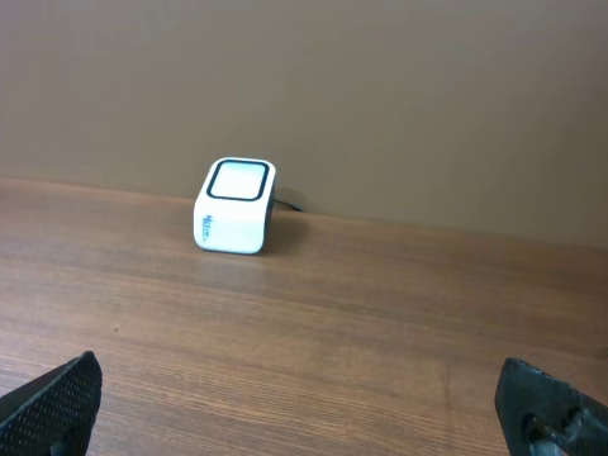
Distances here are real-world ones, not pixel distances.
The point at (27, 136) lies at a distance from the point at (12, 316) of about 410 millimeters.
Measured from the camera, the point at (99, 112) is 629 millimeters away.
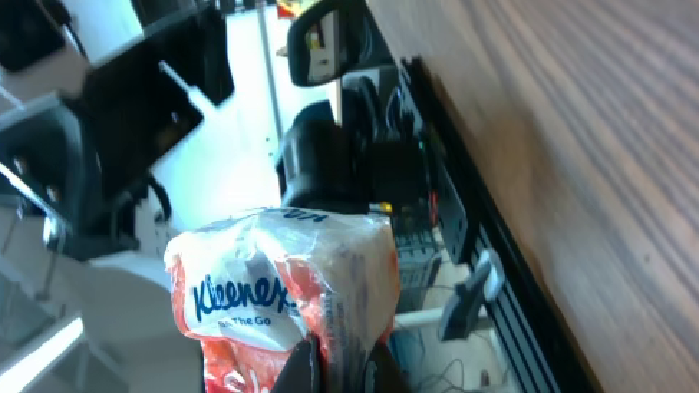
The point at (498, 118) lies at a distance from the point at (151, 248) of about 341 millimeters.
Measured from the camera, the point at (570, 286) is 282 millimeters away.
